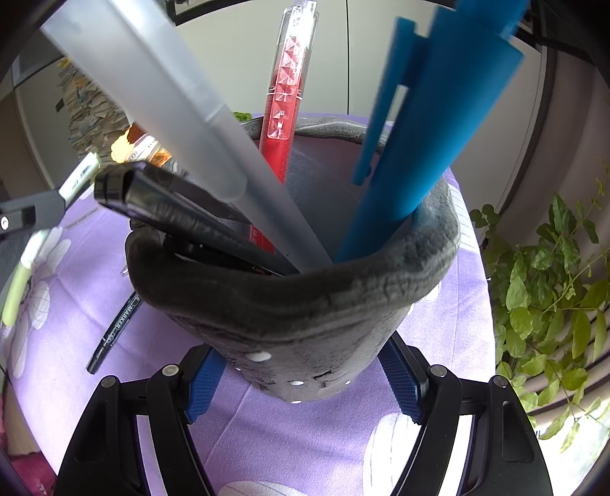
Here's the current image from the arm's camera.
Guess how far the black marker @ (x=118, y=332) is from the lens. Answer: Depth: 11.9 cm.
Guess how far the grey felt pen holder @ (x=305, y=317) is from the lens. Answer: Depth: 4.2 cm.
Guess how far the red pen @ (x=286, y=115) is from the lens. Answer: Depth: 5.4 cm.
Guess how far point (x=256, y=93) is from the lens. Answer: Depth: 51.9 cm.
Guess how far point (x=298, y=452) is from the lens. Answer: Depth: 8.3 cm.
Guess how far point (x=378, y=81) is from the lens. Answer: Depth: 42.2 cm.
